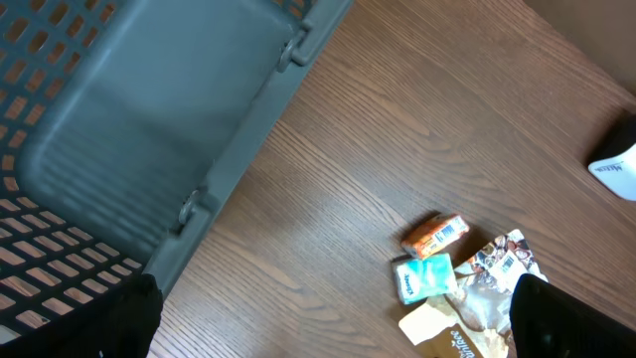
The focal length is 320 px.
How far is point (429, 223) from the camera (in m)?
0.441
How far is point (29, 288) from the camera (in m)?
0.262
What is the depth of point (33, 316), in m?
0.249
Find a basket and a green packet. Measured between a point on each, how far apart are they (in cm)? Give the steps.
Basket: at (149, 84), depth ≈ 40.7 cm
Green packet: at (424, 276), depth ≈ 42.5 cm
Gap in the image plane ≈ 43.4 cm
Depth gap = 42.5 - 40.7 = 1.8 cm
Straight-line distance = √(gap in the image plane² + depth gap²) = √(43.4² + 1.8²) = 43.4 cm
